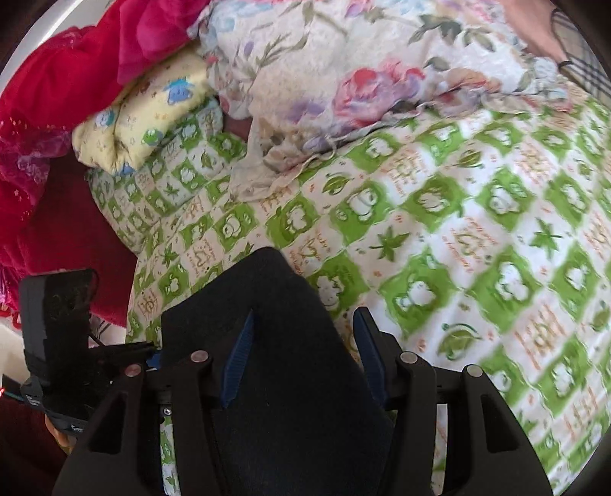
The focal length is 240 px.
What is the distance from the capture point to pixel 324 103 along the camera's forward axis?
0.584 ft

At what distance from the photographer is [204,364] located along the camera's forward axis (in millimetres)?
72

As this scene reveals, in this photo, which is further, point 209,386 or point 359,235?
point 359,235

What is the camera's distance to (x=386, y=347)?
84 millimetres

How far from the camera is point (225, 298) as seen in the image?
13.2cm

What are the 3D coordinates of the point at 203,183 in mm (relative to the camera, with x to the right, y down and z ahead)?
(-137, -94, 294)

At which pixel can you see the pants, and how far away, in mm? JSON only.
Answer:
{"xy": [267, 290], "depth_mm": 127}

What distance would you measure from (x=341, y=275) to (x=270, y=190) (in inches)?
4.42

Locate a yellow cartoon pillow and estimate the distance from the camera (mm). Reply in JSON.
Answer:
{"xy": [141, 111], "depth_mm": 184}

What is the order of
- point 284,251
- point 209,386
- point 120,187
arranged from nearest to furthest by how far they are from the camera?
point 209,386
point 284,251
point 120,187

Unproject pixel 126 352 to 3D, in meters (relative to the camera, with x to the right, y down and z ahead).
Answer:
(-0.157, 0.089, 0.151)

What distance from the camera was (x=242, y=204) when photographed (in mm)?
228

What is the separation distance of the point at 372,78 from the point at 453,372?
0.756ft

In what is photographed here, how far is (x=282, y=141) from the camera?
0.205m

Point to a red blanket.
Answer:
(57, 95)

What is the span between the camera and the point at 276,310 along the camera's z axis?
0.121 metres

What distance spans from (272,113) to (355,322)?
18.5 centimetres

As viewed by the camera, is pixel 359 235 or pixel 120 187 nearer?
pixel 359 235

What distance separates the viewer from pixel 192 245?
236 mm

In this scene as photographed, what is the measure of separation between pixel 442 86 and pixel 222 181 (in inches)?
10.64
